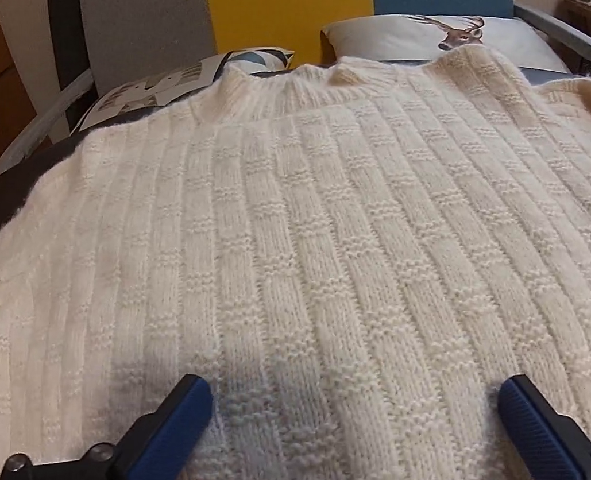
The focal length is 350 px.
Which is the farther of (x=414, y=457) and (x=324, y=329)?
(x=324, y=329)

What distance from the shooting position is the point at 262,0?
27.39 inches

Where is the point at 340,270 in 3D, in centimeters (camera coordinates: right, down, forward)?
(1.8, 1.2, 14.3)

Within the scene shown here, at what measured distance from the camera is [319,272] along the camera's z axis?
14.4cm

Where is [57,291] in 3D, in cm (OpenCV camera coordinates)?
(-13.7, 2.5, 16.7)

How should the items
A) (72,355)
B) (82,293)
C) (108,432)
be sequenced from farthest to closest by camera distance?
(82,293), (72,355), (108,432)

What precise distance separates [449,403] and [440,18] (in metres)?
0.777

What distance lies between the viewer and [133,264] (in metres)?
0.167

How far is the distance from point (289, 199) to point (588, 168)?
18.4 centimetres

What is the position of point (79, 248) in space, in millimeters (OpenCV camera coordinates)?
(-132, 2, 187)

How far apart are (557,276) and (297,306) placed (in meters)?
0.110

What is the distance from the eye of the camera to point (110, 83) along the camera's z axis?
82.0cm

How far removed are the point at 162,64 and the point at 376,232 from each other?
876 mm

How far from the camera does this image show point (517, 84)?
0.218m

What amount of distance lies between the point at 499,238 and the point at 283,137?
142 millimetres

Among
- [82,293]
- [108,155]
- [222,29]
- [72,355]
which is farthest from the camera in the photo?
[222,29]

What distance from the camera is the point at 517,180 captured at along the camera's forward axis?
16.3 cm

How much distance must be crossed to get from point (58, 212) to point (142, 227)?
3.95 inches

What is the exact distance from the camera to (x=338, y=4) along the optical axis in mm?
696

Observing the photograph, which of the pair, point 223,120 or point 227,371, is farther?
point 223,120

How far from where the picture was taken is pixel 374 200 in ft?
0.554

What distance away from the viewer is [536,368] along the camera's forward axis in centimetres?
9.7

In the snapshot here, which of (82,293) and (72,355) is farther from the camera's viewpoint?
(82,293)
